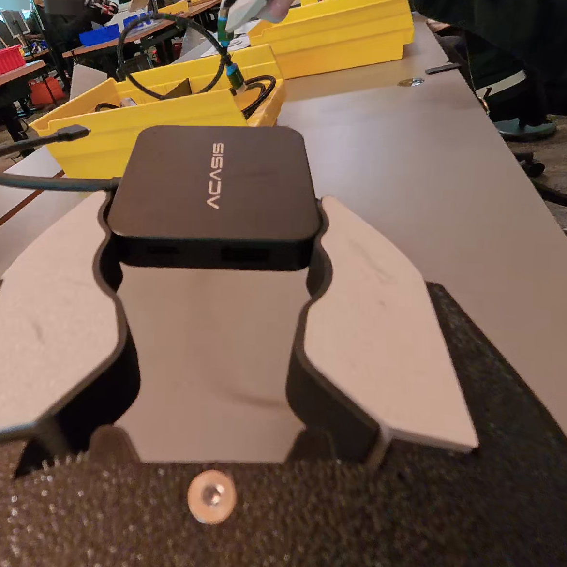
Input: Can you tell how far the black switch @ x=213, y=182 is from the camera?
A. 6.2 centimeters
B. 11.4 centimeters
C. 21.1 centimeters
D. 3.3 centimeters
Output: B
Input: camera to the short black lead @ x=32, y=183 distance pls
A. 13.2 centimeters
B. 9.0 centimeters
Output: A
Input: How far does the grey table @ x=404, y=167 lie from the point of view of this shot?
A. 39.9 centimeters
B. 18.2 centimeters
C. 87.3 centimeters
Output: A
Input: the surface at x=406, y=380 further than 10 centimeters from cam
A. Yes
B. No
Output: B
